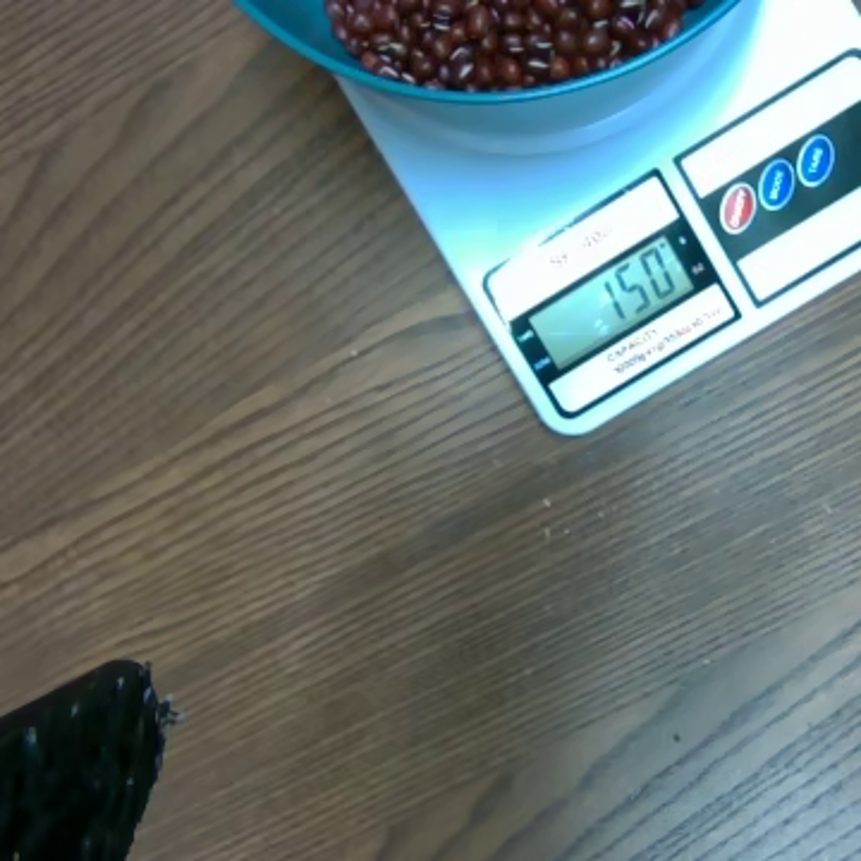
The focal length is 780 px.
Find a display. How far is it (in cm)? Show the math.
Pixel: (623, 297)
Opposite edges: (543, 345), (679, 261)
Apparent size = sqrt((679 - 543)^2 + (345 - 261)^2) = 160 px
Real size: about 5.2 cm
Depth = focal length * real size / apparent size = 780 * 5.2 / 160 = 25.4 cm
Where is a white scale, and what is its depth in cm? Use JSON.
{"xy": [644, 226], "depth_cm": 25.1}
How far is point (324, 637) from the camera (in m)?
0.285
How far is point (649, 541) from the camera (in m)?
0.276
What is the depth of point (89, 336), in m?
0.286
